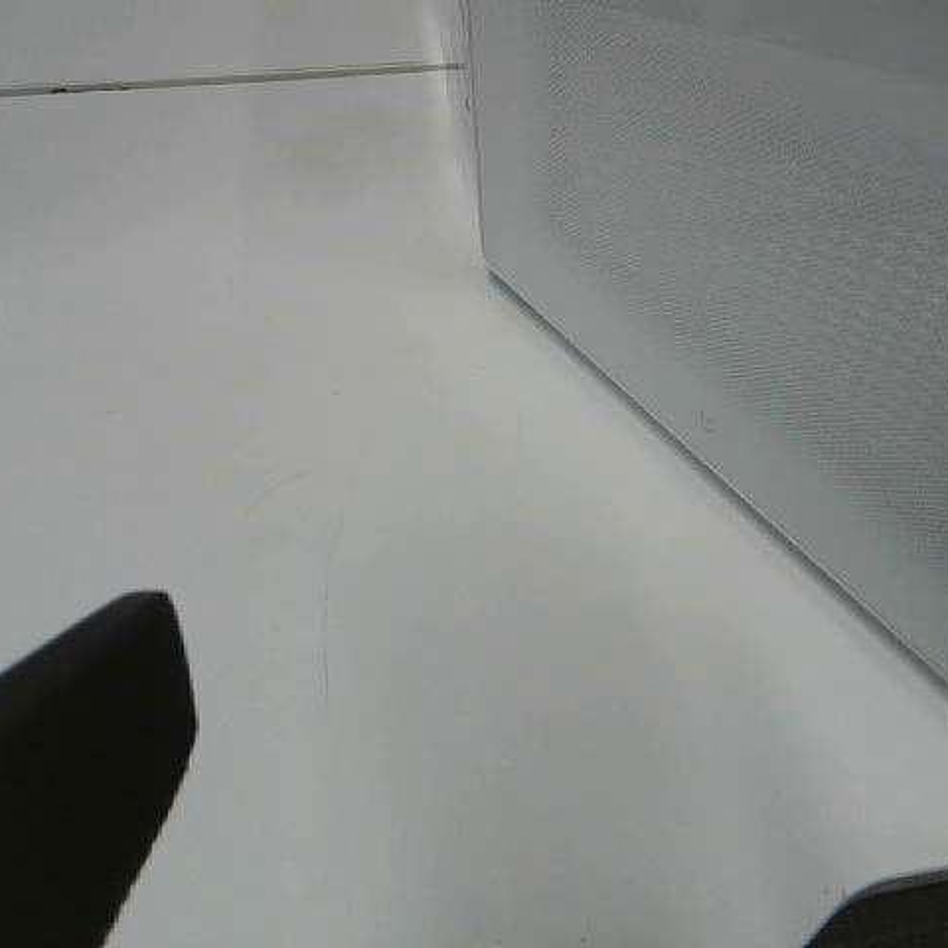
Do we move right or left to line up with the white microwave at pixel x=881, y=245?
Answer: In the photo, the white microwave at pixel x=881, y=245 is found to the right of the gripper.
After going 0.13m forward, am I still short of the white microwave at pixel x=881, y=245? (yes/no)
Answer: Yes.
